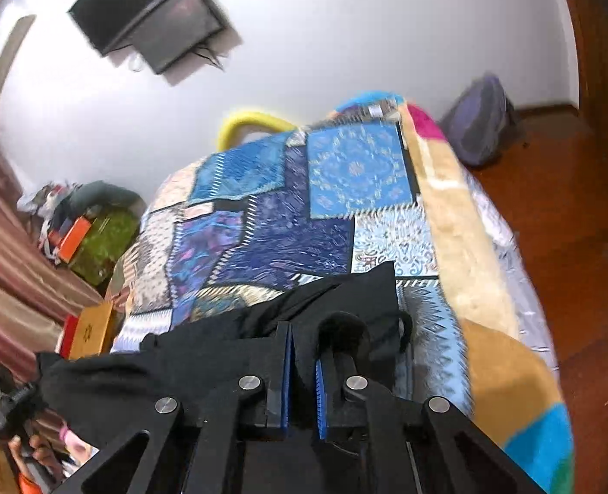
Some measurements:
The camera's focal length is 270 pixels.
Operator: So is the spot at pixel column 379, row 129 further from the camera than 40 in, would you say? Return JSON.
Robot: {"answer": false}
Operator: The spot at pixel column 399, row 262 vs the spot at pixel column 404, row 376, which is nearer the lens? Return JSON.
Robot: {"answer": "spot at pixel column 404, row 376"}
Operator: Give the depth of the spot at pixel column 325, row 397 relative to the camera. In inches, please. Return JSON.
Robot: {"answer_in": 2.9}
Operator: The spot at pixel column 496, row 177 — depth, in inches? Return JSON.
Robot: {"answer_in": 35.4}
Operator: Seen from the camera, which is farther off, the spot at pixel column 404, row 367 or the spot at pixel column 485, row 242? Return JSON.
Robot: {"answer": "spot at pixel column 485, row 242"}
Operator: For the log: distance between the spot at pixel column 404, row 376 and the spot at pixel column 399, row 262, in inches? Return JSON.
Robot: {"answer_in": 7.4}
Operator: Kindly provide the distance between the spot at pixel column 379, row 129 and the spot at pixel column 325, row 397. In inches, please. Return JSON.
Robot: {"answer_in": 20.5}
